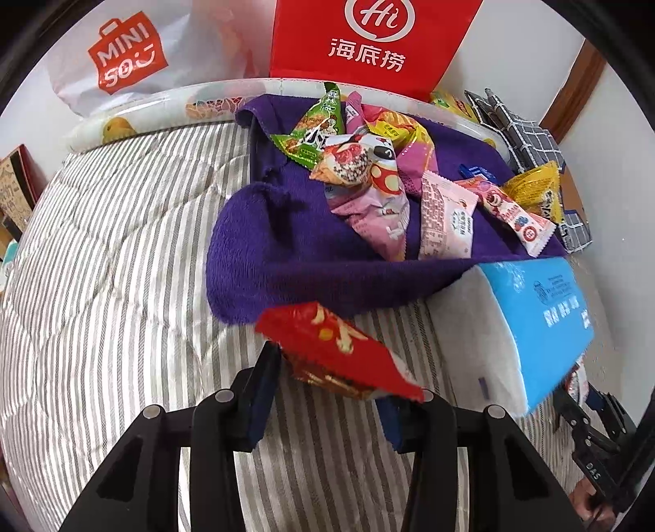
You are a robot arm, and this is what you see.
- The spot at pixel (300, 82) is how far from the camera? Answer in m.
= 0.197
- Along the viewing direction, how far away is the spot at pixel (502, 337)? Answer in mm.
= 101
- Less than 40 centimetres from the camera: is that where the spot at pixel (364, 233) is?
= yes
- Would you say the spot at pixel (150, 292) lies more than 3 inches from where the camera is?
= yes
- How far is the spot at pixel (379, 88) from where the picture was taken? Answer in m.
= 0.250
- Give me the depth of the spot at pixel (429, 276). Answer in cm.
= 13.1
